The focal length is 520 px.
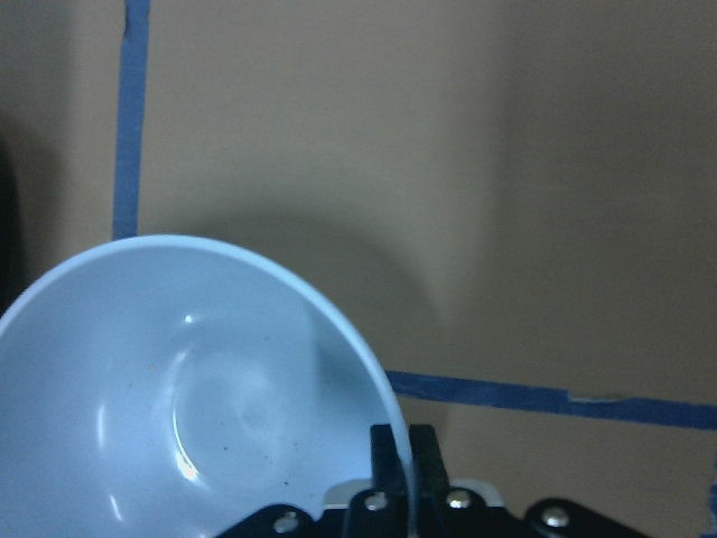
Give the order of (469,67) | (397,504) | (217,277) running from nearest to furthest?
(397,504) < (217,277) < (469,67)

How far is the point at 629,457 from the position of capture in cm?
20.5

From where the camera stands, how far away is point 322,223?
0.677 feet

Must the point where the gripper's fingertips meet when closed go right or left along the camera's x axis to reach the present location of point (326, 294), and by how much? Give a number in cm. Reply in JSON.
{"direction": "left", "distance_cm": 2.6}

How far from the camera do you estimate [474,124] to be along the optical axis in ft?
0.651

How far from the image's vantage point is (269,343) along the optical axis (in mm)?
192

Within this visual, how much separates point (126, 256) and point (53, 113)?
93 mm

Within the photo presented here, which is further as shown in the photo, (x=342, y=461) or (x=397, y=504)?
(x=342, y=461)

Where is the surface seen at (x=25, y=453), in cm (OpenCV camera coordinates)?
(-11.3, 6.1, 17.3)

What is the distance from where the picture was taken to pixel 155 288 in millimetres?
175

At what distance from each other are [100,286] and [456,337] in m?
0.130

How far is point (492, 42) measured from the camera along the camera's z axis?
0.195 meters

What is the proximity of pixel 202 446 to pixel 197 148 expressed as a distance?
118mm

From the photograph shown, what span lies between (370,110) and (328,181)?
3.1 cm

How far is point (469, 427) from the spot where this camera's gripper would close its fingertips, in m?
0.059

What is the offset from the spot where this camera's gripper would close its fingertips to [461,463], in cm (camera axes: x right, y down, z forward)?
(2.8, 2.1, 5.1)

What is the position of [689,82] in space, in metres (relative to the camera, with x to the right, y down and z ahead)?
(0.122, -0.070, 0.192)

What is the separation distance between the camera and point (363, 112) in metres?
0.201

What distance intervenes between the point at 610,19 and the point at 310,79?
11.4cm

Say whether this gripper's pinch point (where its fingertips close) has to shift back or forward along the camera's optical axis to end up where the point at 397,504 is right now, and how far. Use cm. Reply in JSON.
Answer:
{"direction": "back", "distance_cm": 4.7}

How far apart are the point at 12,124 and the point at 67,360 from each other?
0.341ft

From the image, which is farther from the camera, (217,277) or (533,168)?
(533,168)

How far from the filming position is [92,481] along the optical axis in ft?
0.622

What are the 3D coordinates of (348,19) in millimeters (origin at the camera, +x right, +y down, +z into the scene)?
(-5, -96, 198)

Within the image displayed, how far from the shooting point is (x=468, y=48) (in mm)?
196

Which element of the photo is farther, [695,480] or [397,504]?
[695,480]

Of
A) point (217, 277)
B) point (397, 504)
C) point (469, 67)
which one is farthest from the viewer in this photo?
point (469, 67)
